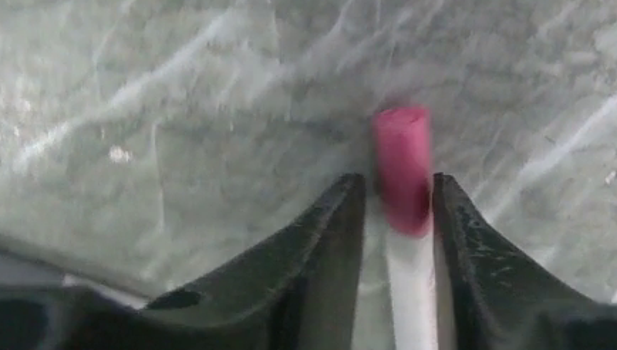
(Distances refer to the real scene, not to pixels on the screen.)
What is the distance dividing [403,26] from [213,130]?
48 millimetres

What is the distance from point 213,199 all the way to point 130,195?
18mm

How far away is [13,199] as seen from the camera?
0.143 metres

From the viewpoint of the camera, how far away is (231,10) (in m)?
0.128

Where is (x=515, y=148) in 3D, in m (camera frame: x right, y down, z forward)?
(0.054, -0.007, 0.156)

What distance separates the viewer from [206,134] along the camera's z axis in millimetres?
142

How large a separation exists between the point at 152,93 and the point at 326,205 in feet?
0.151

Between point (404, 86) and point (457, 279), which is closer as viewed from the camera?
point (457, 279)

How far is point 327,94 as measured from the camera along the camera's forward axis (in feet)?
0.462

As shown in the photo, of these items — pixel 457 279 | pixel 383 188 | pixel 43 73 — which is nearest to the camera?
pixel 457 279

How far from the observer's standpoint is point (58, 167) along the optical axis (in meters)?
0.140

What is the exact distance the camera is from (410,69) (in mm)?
140

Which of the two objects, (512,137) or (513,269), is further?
(512,137)

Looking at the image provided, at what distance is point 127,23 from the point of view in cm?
12.7

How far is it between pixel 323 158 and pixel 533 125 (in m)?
0.056

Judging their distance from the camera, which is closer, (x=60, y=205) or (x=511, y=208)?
(x=60, y=205)

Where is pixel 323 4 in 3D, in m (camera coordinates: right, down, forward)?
(0.003, -0.036, 0.130)

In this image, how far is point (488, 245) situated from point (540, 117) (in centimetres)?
7.0

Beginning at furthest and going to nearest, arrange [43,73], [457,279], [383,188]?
[383,188], [43,73], [457,279]

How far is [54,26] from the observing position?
0.412ft

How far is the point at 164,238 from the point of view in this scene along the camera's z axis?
0.153m

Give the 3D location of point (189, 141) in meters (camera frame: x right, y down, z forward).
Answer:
(-0.025, -0.008, 0.142)
